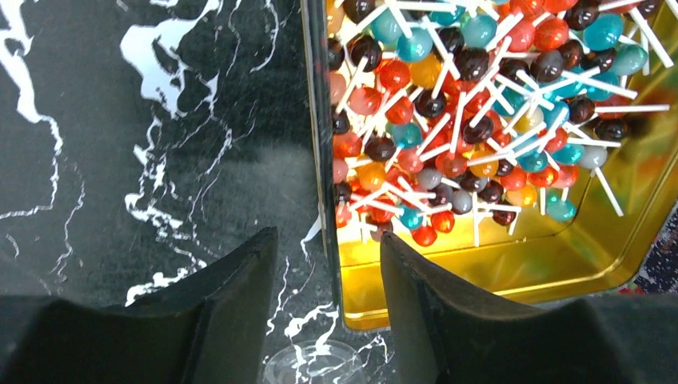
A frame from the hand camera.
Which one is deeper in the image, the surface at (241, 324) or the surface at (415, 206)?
The surface at (415, 206)
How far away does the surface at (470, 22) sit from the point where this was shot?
14.1 cm
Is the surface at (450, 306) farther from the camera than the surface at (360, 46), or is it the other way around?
The surface at (360, 46)
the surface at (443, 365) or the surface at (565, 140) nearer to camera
The surface at (443, 365)
